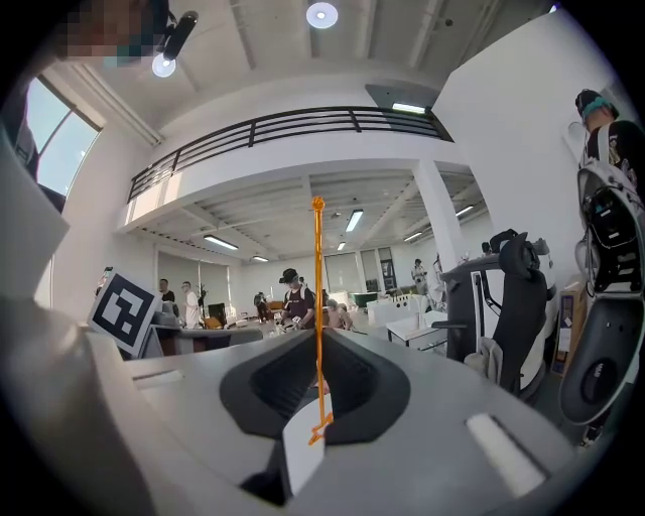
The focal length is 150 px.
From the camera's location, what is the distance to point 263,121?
1834 mm

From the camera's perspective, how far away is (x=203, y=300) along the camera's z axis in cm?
386.8

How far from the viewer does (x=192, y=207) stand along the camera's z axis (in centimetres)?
199.1

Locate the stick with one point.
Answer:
[317,283]

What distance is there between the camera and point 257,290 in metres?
5.112

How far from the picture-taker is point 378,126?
1.867 m

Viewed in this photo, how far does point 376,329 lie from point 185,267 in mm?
5985

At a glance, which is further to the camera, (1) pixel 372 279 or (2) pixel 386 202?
(1) pixel 372 279

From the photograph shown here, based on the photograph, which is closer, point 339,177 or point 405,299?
point 339,177

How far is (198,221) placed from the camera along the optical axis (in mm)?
2618

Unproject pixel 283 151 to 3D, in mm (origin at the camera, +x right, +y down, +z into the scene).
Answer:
(-433, -1191, 1522)

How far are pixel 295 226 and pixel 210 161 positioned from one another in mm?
2410

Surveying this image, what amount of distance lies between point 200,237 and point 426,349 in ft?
16.578

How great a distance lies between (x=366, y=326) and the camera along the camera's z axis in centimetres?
396.7

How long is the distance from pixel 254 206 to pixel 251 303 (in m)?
3.840

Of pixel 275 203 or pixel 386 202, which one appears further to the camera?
pixel 386 202

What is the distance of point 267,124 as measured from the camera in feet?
5.962

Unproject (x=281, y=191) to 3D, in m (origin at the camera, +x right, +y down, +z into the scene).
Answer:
(-0.641, -1.024, 2.306)
